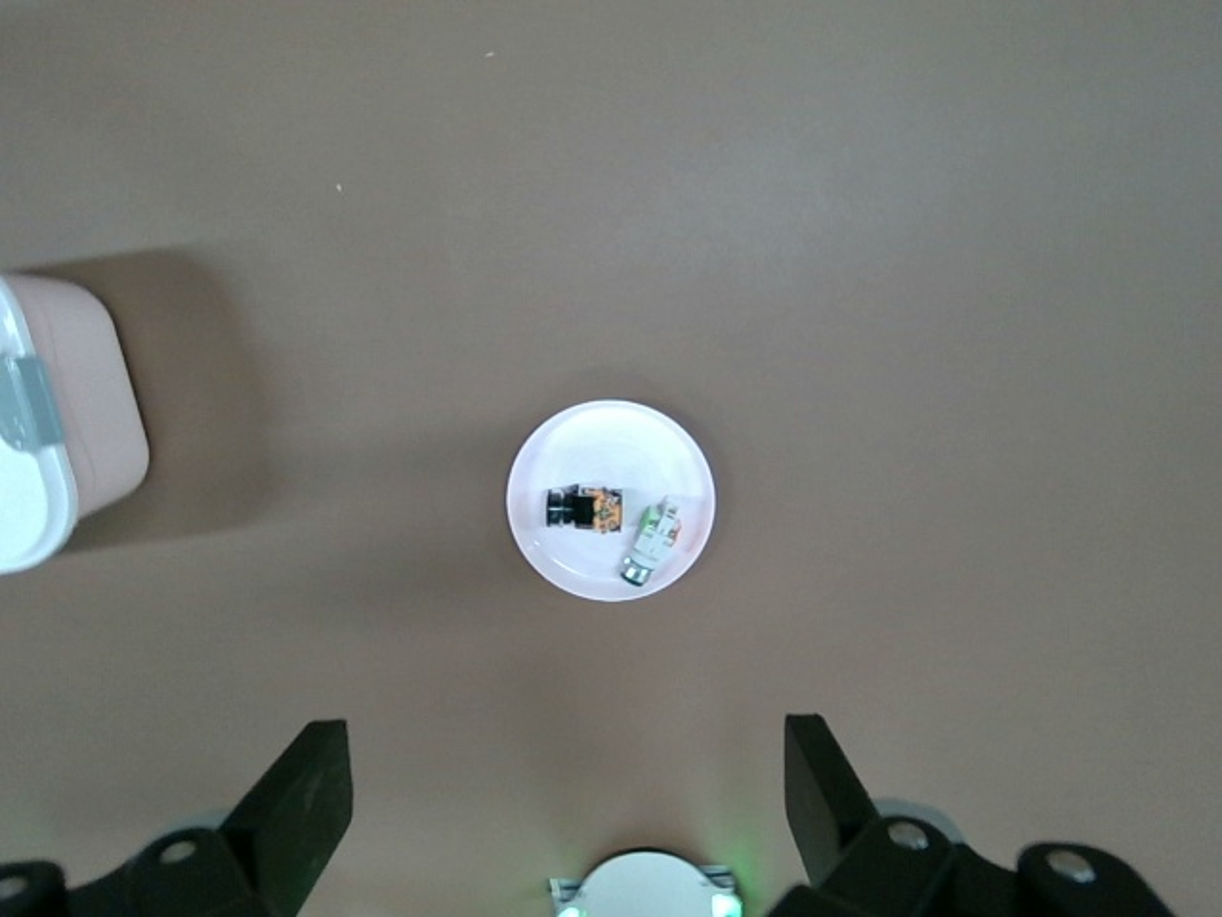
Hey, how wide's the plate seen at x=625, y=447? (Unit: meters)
0.186 meters
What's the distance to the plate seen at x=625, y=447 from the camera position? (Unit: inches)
25.9 inches
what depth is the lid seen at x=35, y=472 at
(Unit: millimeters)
523 millimeters
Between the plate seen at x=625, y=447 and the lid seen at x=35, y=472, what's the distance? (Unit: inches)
17.5 inches
